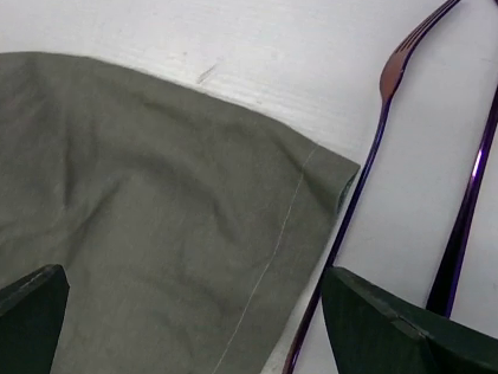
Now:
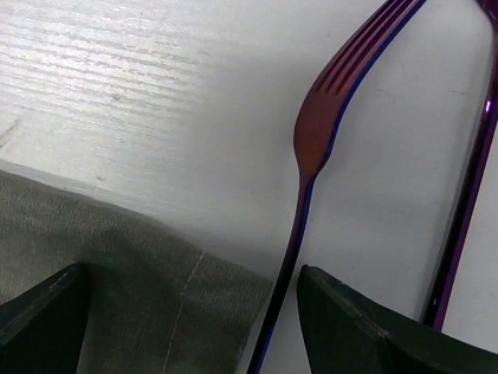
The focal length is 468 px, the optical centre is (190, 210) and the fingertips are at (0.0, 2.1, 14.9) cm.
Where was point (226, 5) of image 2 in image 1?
[345, 7]
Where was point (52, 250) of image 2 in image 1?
[225, 139]
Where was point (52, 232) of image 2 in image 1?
[226, 129]
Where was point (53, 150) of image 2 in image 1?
[233, 84]
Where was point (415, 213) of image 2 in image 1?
[458, 124]
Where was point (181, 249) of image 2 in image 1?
[304, 142]
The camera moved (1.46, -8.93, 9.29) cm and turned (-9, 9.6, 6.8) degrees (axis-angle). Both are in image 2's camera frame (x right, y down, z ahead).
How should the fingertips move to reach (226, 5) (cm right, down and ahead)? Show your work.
Same point in image 1: (345, 7)
Lens distortion: small
With the camera's turn undone = (345, 7) rotated by (9, -9.6, -6.8) degrees = (241, -91)
Parallax in y = -91 − 5 = -96 px
Pixels from centre = -91 − 210 = -301 px
Depth = (focal length × move down − pixels from centre × move ahead) / parallax = (468 × (-8.93) − (-301) × 9.29) / (-96) = (-4179.24 − (-2796.29)) / (-96) = -1382.95 / (-96) = 14.4 cm
Right of the camera = (x − centre x) × depth / focal length = (226 − 190) × 14.4 / 468 = 1.1 cm
Down from the camera = (y − centre y) × depth / focal length = (5 − 210) × 14.4 / 468 = -6.3 cm
From the fingertips = (right, down, depth) − fingertips = (1.1, -6.3, 14.4) − (0.0, 2.1, 14.9) = (1.1, -8.4, -0.5) cm
Is that point where the fingertips would close? no
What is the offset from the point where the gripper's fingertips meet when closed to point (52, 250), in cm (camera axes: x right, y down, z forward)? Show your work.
Same point in image 1: (225, 139)
Lens distortion: small
With the camera's turn undone = (225, 139) rotated by (9, -9.6, -6.8) degrees = (133, 62)
Parallax in y = 62 − 250 = -188 px
Pixels from centre = 62 − 210 = -148 px
Depth = (focal length × move down − pixels from centre × move ahead) / parallax = (468 × (-8.93) − (-148) × 9.29) / (-188) = (-4179.24 − (-1374.92)) / (-188) = -2804.32 / (-188) = 14.9 cm
Right of the camera = (x − centre x) × depth / focal length = (52 − 190) × 14.9 / 468 = -4.4 cm
Down from the camera = (y − centre y) × depth / focal length = (250 − 210) × 14.9 / 468 = 1.3 cm
From the fingertips = (right, down, depth) − fingertips = (-4.4, 1.3, 14.9) − (0.0, 2.1, 14.9) = (-4.4, -0.8, 0.0) cm
Is that point where the fingertips would close? maybe
